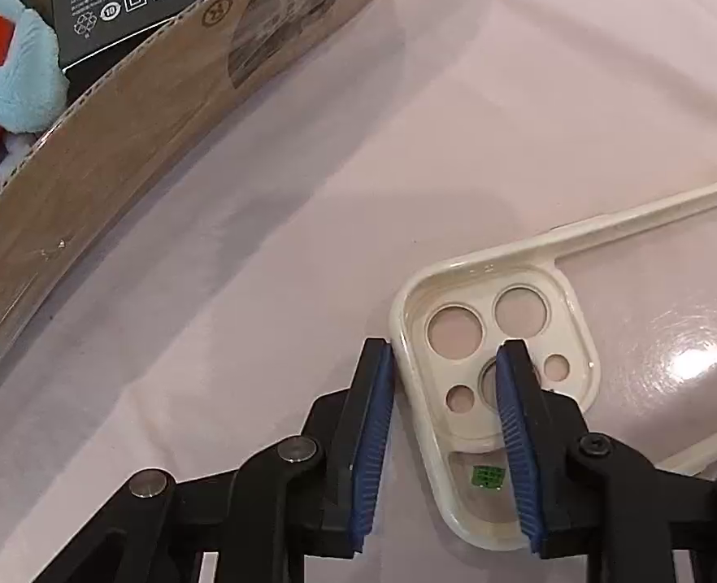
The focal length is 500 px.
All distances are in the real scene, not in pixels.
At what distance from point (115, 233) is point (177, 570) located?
13.6 centimetres

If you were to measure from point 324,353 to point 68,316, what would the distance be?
9.9 cm

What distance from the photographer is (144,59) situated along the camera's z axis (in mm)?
104

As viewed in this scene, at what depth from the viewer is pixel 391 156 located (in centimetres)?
15.9

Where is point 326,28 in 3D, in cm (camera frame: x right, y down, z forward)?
(-1.5, -10.0, 17.4)

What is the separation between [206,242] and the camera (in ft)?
0.529

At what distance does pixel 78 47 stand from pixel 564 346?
0.584 feet

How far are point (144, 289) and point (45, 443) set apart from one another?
7.0cm

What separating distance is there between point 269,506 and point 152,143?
117 millimetres

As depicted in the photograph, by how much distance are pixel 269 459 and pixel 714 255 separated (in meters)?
0.138

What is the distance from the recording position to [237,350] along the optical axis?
0.483 ft

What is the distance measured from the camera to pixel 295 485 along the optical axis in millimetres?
75

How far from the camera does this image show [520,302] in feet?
0.441

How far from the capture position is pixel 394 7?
183 millimetres

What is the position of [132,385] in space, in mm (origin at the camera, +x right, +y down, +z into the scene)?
(-74, 32, 150)

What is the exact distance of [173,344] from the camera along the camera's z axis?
0.498ft

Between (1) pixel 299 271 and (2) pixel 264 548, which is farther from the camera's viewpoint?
(1) pixel 299 271

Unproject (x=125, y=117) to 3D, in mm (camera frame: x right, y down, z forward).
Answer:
(-64, -43, 118)

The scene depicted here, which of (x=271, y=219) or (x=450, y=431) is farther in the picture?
(x=271, y=219)

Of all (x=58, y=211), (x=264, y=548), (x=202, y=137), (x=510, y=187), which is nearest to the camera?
(x=264, y=548)

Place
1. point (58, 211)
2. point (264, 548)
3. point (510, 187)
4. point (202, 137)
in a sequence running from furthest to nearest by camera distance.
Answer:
point (202, 137)
point (510, 187)
point (58, 211)
point (264, 548)

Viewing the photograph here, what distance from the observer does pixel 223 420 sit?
0.464 feet

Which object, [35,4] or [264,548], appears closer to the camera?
[264,548]
